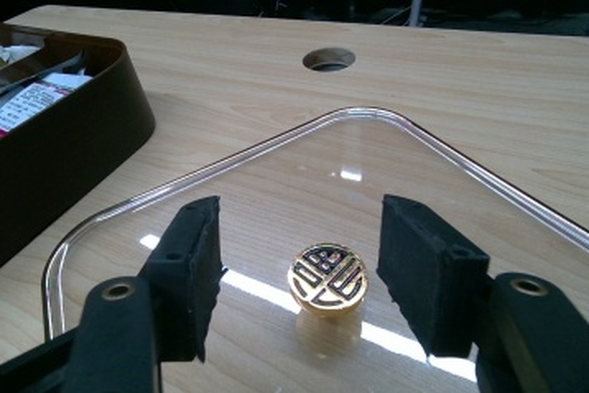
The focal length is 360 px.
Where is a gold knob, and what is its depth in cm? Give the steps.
Location: (328, 280)
Endpoints: (288, 280), (366, 280)
Apparent span = 366 − 288 = 78 px
Physical span ≈ 3.2 cm
Distance from the camera = focal length × physical span / apparent span = 360 × 3.2 / 78 = 14.8 cm
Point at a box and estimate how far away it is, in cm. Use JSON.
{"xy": [4, 193], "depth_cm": 20.2}
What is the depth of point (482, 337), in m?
0.069
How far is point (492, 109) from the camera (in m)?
0.259
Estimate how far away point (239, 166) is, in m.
0.250
